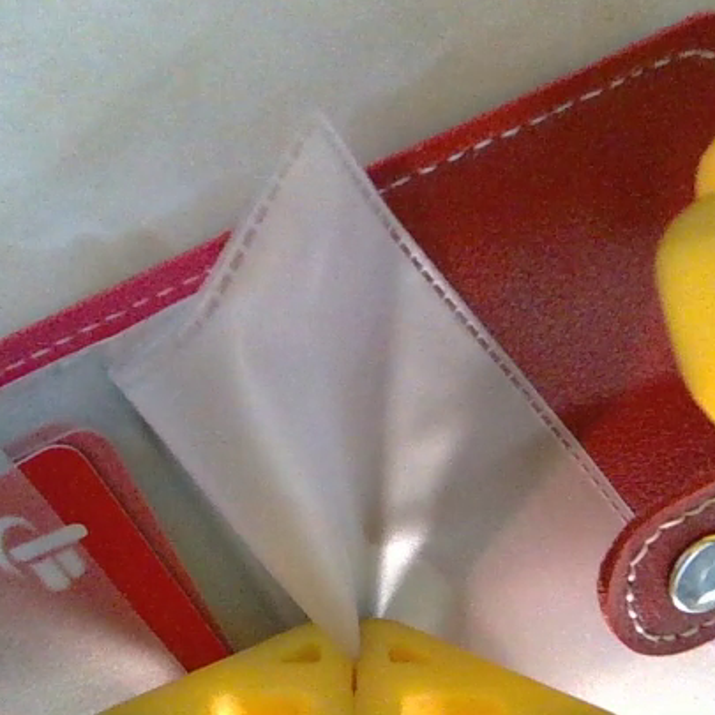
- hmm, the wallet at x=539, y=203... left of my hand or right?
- I'd say right.
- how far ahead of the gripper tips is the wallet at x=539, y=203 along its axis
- The wallet at x=539, y=203: 0.9 cm.
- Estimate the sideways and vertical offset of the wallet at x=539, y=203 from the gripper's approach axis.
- It's 2.0 cm to the right and 5.8 cm up in the gripper's frame.
